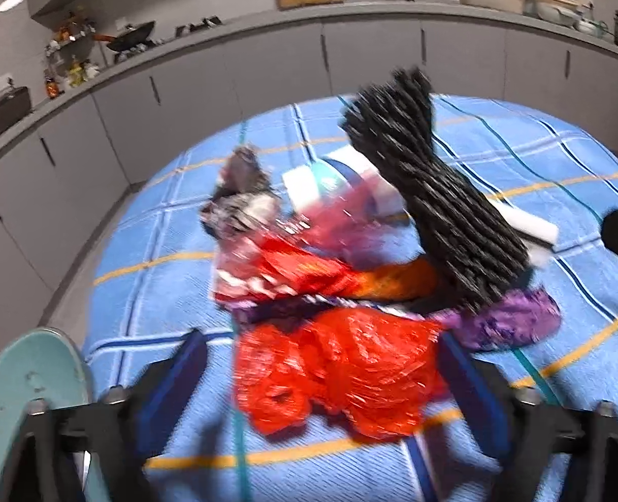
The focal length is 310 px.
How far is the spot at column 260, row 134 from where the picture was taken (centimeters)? Approximately 40.3 cm.
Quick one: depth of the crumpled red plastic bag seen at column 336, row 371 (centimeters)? Approximately 11.4 cm.
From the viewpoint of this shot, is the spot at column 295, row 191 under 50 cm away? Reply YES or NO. YES.
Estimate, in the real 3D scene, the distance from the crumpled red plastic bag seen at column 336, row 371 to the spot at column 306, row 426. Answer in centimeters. Approximately 4.4 cm.
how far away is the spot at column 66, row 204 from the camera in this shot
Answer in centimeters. Approximately 115.7 cm.
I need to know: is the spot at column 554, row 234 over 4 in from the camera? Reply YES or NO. YES.
